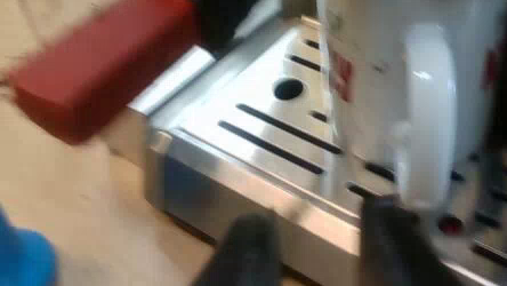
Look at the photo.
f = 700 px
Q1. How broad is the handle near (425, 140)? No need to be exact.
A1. Looks like 17 mm.

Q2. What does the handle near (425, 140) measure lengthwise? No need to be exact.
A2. I make the handle near (425, 140) about 71 mm.

